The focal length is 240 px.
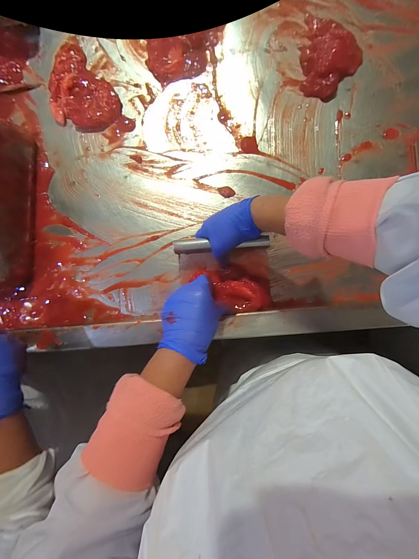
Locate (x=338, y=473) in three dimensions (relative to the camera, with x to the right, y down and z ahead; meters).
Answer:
(0.064, 0.096, 0.116)

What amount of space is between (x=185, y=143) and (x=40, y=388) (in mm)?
565

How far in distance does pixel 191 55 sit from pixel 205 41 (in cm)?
3.8

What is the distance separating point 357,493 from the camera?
0.10m

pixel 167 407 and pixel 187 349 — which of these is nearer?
pixel 167 407

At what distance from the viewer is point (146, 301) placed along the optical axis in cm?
41.8

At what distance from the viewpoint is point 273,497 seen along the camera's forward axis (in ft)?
0.40

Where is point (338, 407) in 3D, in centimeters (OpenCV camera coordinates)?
(8.4, 8.3, 15.4)

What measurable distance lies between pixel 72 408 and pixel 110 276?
0.34 metres

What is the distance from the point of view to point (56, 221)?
16.96 inches

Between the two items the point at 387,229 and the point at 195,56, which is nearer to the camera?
the point at 387,229

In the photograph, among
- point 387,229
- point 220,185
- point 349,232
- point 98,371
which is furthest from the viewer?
point 98,371

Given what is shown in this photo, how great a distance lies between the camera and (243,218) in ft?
1.01

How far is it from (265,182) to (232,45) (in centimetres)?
27.4

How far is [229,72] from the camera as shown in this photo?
44.5 cm

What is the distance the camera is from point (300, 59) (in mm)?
444

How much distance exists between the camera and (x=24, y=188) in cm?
41.2

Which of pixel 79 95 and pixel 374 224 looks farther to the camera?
pixel 79 95

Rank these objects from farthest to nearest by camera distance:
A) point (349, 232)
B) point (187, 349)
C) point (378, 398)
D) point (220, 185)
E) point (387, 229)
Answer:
point (220, 185) → point (187, 349) → point (349, 232) → point (387, 229) → point (378, 398)

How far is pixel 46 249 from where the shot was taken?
430mm

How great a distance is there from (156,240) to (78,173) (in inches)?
7.79

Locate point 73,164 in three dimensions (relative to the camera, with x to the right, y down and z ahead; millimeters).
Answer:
(-255, -217, 445)

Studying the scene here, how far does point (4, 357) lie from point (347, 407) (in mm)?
382
